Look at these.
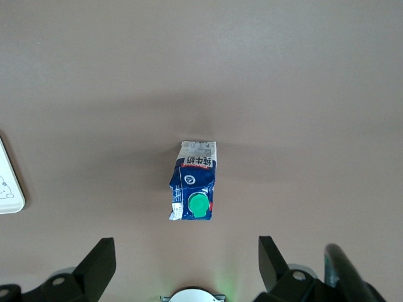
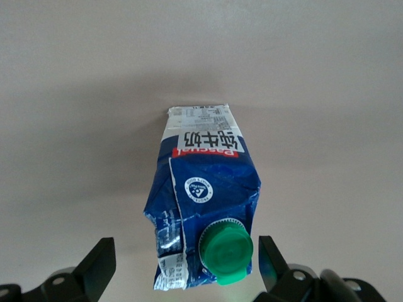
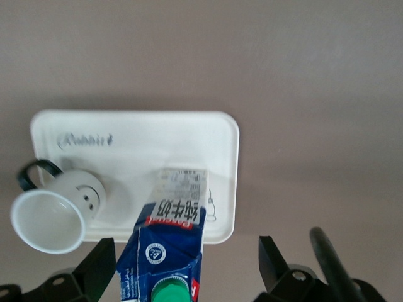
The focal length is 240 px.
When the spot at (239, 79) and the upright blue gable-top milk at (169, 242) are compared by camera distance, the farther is the spot at (239, 79).
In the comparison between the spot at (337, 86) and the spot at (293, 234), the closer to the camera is the spot at (337, 86).
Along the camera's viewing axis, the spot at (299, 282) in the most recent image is 3.9 inches out.
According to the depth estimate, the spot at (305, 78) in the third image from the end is 19.6 inches from the camera.
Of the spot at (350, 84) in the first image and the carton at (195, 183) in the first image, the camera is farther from the spot at (350, 84) in the first image.
